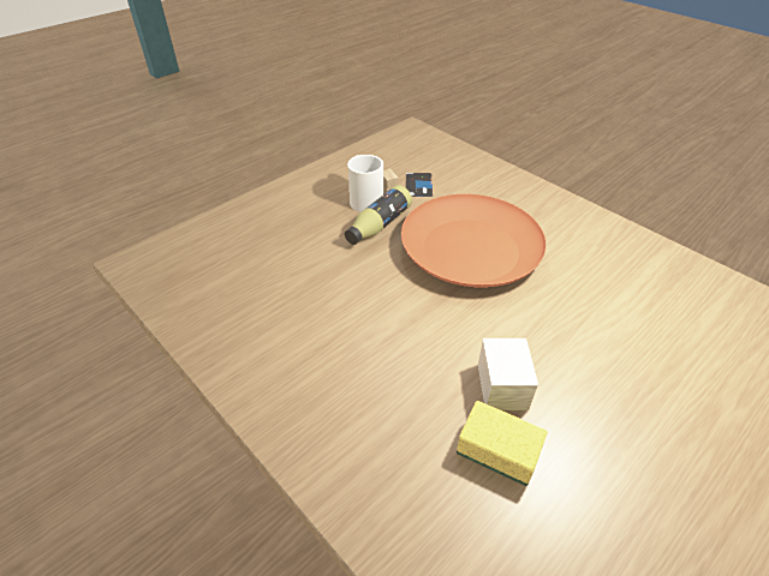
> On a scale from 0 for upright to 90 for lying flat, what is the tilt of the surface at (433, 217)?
around 60°
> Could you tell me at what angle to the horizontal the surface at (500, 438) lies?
around 0°
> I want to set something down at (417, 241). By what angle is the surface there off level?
around 27°
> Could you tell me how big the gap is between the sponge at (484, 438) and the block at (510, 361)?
around 1.6 centimeters
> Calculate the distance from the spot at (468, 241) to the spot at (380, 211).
around 16.6 centimeters
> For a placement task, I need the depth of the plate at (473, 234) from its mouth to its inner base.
around 3.2 centimeters
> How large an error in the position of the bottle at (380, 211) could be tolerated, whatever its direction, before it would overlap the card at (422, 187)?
around 3.7 centimeters
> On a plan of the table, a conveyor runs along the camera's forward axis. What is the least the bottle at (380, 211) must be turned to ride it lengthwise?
around 36°
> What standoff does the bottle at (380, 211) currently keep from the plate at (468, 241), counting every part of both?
around 2.5 centimeters
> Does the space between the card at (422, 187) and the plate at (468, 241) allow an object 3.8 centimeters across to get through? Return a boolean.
true
